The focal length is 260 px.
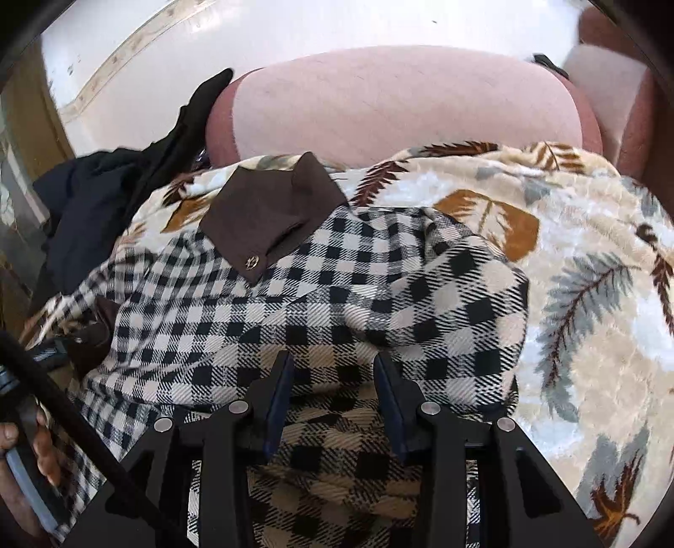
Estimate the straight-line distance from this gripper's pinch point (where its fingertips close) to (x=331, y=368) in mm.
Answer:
18

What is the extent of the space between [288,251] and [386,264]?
0.285 ft

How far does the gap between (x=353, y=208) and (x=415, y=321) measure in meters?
0.156

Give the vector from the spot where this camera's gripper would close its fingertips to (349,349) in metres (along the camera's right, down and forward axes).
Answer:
(0.009, 0.000, 0.020)

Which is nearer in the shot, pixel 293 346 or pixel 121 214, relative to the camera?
pixel 293 346

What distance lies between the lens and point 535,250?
18.3 cm

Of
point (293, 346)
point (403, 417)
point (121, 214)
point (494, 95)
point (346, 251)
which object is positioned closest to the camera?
point (403, 417)

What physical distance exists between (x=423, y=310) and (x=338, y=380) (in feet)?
0.203

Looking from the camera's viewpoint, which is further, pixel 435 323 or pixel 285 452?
pixel 435 323

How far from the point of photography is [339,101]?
0.324 m

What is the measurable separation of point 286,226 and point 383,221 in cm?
9.4

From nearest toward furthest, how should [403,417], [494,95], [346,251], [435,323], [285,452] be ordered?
[403,417] → [285,452] → [435,323] → [346,251] → [494,95]

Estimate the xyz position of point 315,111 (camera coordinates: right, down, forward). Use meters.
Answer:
(-0.027, -0.279, 0.337)

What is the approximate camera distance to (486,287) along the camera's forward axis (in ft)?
0.332

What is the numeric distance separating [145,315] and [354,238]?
8.56 inches

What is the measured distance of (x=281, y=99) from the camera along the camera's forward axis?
1.106 ft

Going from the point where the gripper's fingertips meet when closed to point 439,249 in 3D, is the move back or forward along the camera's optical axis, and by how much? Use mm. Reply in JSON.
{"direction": "forward", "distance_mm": 39}

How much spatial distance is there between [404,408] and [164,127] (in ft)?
3.098

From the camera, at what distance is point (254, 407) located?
7.8 cm

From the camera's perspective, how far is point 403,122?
32.1 centimetres

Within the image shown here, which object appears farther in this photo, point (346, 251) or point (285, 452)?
point (346, 251)

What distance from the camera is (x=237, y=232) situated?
0.254 meters

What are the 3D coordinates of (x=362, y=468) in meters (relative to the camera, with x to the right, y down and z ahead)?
(0.012, 0.073, 0.085)

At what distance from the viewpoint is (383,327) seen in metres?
0.133

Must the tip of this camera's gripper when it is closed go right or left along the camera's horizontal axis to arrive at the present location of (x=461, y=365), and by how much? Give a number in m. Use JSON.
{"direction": "right", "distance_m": 0.060}

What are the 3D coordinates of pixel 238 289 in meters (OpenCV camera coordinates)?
(-0.080, 0.001, 0.209)

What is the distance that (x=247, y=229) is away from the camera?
10.07 inches
